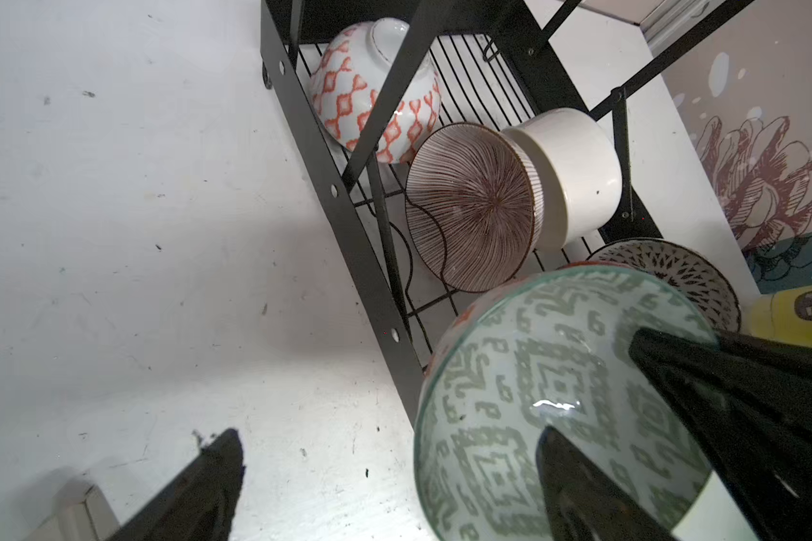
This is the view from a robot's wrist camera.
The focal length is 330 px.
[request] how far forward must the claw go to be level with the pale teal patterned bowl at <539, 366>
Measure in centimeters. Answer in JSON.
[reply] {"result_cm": 5.7}
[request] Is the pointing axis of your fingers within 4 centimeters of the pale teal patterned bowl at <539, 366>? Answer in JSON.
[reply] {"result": false}
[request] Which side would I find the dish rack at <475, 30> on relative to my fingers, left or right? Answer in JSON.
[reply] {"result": "right"}
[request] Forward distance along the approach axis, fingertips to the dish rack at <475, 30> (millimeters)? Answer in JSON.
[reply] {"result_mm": 373}
